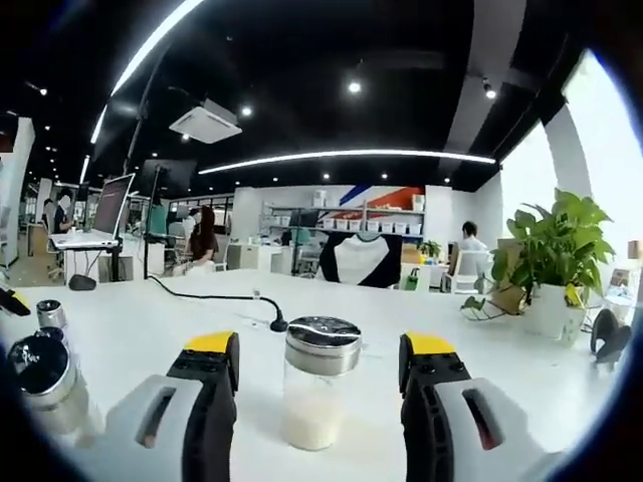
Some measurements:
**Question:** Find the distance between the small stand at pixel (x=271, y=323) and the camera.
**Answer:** 0.39 metres.

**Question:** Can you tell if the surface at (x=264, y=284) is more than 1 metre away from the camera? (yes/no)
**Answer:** No.

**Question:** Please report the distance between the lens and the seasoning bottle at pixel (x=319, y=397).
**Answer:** 0.12 metres.

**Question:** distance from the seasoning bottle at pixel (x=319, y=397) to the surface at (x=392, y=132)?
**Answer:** 3.87 metres.

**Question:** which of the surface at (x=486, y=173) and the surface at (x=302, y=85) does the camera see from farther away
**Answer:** The surface at (x=486, y=173).

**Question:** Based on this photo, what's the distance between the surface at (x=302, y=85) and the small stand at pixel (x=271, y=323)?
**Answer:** 2.93 metres.

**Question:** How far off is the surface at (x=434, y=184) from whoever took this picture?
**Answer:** 4.44 metres.

